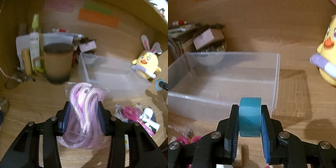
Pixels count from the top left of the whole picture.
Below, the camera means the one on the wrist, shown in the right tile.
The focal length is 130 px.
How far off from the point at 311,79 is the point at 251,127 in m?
0.272

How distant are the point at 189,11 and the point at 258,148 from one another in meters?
0.458

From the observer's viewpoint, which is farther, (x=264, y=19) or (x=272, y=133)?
(x=264, y=19)

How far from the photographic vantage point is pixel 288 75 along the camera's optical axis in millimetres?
351

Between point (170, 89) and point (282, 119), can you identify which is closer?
point (282, 119)

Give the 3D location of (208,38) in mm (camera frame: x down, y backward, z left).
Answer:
(-130, -355, 124)

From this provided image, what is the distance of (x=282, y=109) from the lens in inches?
10.35

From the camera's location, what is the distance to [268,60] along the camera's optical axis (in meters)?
0.303

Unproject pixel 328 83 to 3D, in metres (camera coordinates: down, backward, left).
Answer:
(0.001, -0.306, -0.196)

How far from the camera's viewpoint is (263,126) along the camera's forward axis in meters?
0.094

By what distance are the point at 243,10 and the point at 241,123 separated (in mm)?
349

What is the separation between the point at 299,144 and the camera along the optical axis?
0.069m

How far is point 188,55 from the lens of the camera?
33.9 centimetres

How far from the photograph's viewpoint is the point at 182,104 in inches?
8.71

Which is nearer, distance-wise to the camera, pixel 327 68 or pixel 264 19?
pixel 327 68

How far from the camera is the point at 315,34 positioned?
34.5 cm

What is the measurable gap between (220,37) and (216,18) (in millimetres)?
66
